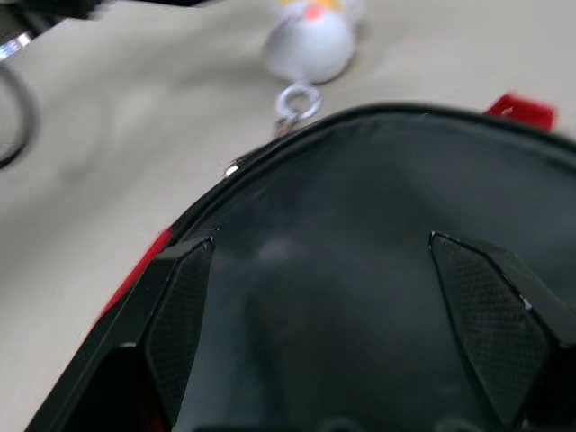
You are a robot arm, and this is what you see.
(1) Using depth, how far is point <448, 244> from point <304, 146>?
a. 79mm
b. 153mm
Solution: a
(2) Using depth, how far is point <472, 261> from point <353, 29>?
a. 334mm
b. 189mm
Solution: b
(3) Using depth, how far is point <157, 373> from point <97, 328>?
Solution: 13mm.
